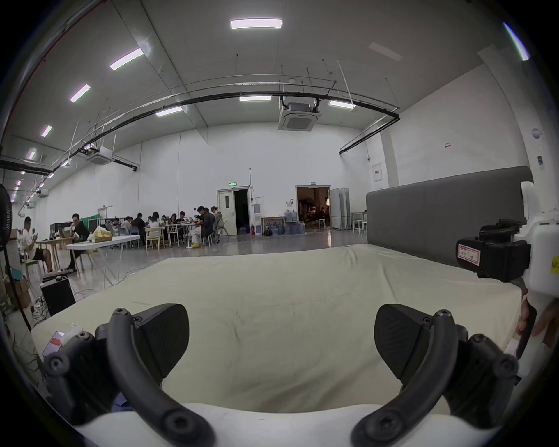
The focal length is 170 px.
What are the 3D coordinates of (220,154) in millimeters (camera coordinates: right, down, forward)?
(-2695, -3169, 6832)

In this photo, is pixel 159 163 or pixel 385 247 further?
pixel 159 163

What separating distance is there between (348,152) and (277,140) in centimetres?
366.3

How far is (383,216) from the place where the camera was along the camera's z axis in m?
1.255

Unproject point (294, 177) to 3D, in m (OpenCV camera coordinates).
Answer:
(0.666, -2.130, 7.281)

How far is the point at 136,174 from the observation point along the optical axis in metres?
6.268

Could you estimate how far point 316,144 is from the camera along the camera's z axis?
288.54 inches

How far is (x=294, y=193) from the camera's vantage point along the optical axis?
730.9 centimetres

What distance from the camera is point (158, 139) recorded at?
6.345m

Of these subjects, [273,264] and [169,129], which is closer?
[273,264]

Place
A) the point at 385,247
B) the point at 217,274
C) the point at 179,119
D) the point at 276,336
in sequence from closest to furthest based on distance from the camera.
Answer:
the point at 276,336
the point at 217,274
the point at 385,247
the point at 179,119

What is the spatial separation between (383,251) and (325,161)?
719.1cm

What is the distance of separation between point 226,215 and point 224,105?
4.715 metres

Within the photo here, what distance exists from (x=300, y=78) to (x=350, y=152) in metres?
4.764

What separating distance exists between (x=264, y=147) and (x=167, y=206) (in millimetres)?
5310

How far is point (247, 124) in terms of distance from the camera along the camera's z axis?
6893mm

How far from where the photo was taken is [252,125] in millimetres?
6922

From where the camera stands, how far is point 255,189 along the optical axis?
7095mm

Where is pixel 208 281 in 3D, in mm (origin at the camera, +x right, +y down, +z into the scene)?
(-389, 313, 812)

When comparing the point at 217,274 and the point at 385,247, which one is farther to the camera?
the point at 385,247

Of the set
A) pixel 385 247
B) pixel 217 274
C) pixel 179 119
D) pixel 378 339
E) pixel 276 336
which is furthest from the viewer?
pixel 179 119

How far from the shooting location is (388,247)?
1195 millimetres

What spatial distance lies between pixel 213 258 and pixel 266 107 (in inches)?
267.38
